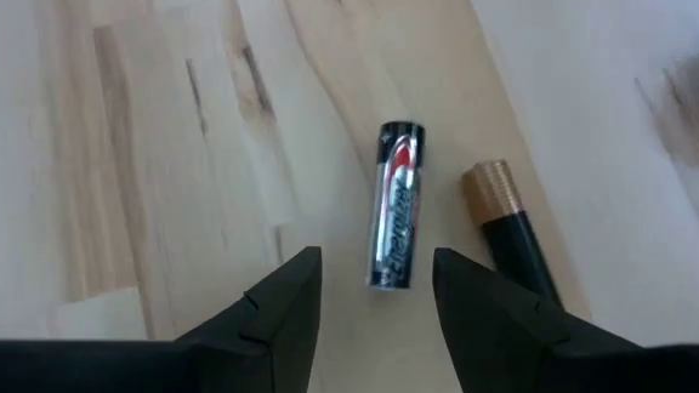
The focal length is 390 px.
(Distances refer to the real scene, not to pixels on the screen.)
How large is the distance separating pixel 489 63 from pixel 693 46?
7.0 centimetres

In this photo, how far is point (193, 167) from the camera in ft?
0.413

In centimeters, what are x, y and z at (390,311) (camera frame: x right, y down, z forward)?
(1.2, 3.5, 11.9)

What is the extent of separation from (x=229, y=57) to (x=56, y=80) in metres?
0.060

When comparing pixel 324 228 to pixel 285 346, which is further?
pixel 324 228

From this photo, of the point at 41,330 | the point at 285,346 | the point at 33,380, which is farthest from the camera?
the point at 41,330

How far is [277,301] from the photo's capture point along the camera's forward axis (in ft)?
0.233

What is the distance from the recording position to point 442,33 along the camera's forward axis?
0.135 metres

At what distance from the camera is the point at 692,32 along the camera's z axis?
0.136 meters

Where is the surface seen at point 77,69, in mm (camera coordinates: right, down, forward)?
(-94, -44, 131)

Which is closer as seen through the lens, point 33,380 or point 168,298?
point 33,380

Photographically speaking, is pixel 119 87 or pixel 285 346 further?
pixel 119 87

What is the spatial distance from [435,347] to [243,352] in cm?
8.4

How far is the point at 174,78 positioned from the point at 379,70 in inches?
2.74

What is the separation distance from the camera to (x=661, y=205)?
0.413ft

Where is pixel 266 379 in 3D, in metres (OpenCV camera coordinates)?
(-0.012, 0.026, 0.056)

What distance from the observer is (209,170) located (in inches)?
4.96

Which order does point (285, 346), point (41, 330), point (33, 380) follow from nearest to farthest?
point (33, 380) → point (285, 346) → point (41, 330)

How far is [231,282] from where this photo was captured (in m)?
0.120

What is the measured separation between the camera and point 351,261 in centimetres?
12.2

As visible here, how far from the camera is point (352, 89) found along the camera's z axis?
13.1 centimetres

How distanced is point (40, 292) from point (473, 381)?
0.127 m

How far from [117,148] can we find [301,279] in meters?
0.088
